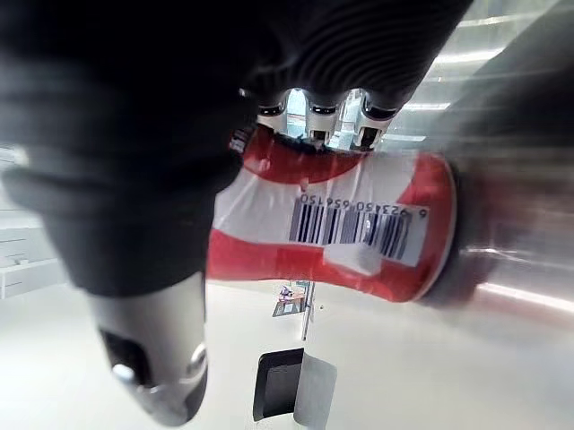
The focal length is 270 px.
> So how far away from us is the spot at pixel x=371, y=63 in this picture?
0.083 m
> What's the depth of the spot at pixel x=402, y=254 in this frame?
0.086 m
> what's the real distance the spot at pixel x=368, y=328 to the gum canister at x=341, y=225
0.073 m
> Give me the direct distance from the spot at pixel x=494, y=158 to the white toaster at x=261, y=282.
I can't spot any white toaster.
